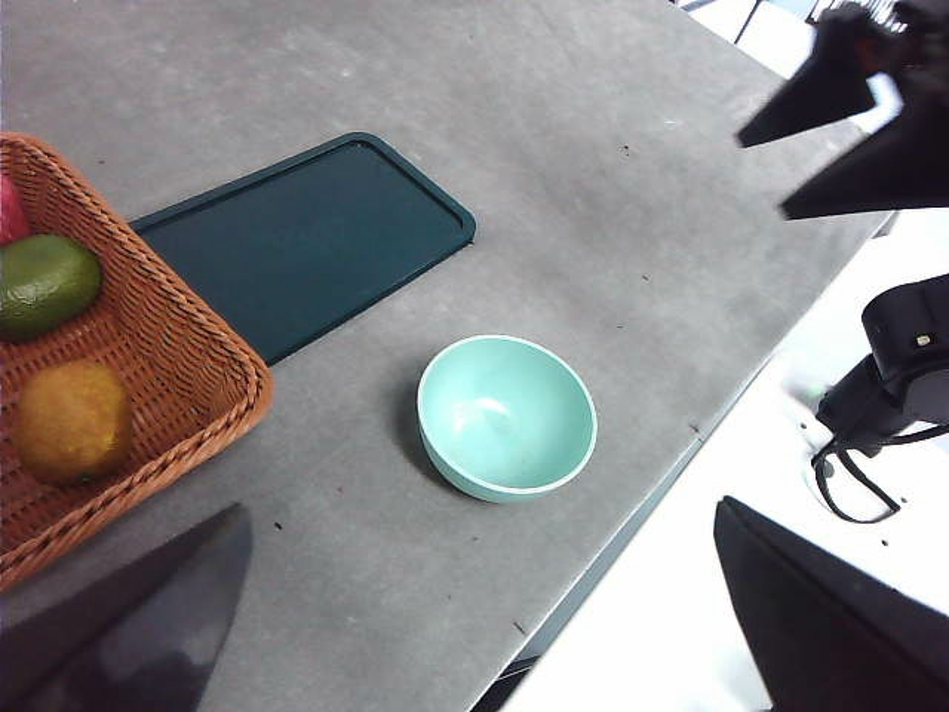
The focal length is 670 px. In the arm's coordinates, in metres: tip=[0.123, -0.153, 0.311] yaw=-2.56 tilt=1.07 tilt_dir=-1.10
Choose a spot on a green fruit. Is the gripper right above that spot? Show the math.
Green fruit: pixel (45, 285)
Going straight down, the gripper lands: below the picture
Gap right in the picture ≈ -0.228 m
Gap up in the picture ≈ 0.240 m
Picture right, in the arm's axes = (cos(yaw), sin(yaw)) = (cos(-2.56), sin(-2.56)) = (-0.836, -0.549)
Picture up, in the arm's axes = (-sin(yaw), cos(yaw)) = (0.549, -0.836)
Move = gap right · picture right + gap up · picture up = -0.228 · (-0.836, -0.549) + 0.240 · (0.549, -0.836) = (0.322, -0.075) m
Target = tip + move = (0.123, -0.153) + (0.322, -0.075) = (0.445, -0.228) m
Distance to move = √(0.322² + (-0.075)²) = 0.331 m
Lined up (within 0.02 m)? 0.331 ≥ 0.02, so no
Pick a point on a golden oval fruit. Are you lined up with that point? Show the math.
Golden oval fruit: pixel (70, 420)
Going straight down, the gripper lands: below the picture
Gap right in the picture ≈ -0.183 m
Gap up in the picture ≈ 0.151 m
Picture right, in the arm's axes = (cos(yaw), sin(yaw)) = (cos(-2.56), sin(-2.56)) = (-0.836, -0.549)
Picture up, in the arm's axes = (-sin(yaw), cos(yaw)) = (0.549, -0.836)
Move = gap right · picture right + gap up · picture up = -0.183 · (-0.836, -0.549) + 0.151 · (0.549, -0.836) = (0.236, -0.026) m
Target = tip + move = (0.123, -0.153) + (0.236, -0.026) = (0.359, -0.179) m
Distance to move = √(0.236² + (-0.026)²) = 0.237 m
Lined up (within 0.02 m)? 0.237 ≥ 0.02, so no
